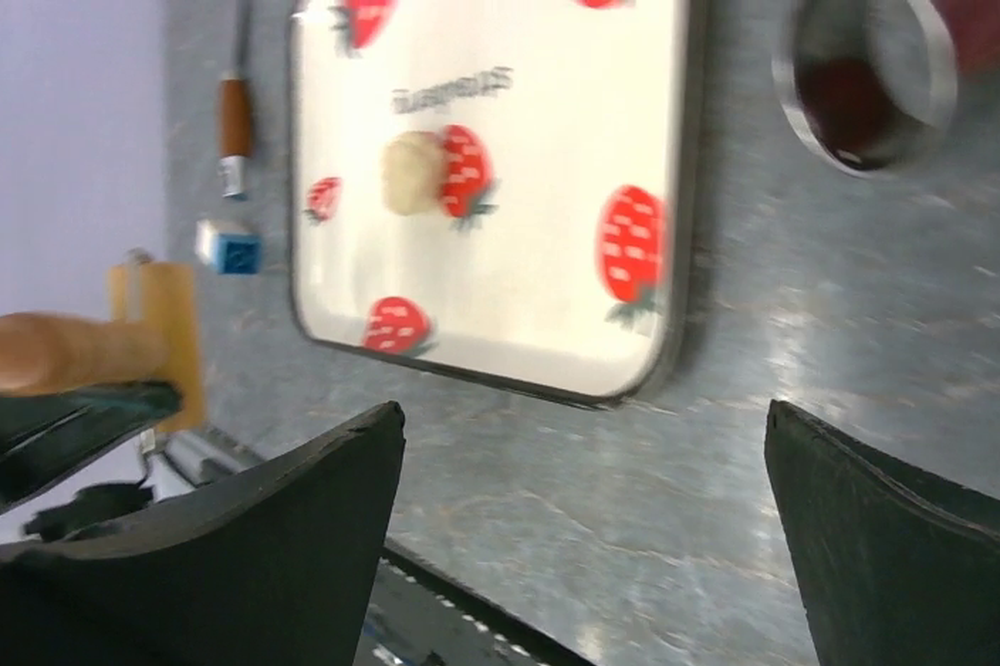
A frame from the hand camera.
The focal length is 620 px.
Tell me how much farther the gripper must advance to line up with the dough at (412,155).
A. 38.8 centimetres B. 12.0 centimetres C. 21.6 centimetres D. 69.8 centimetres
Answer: C.
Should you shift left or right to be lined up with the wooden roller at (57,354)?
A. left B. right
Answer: A.
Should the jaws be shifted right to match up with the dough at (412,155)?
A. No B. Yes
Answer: A.
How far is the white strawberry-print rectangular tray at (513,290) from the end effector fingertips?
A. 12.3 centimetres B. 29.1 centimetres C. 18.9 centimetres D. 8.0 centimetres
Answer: C.
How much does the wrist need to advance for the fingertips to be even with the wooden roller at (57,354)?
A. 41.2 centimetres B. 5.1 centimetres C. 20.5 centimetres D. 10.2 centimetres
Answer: B.
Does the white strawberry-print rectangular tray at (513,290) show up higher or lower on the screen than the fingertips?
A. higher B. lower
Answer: A.
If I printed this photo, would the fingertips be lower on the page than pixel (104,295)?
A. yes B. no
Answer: A.
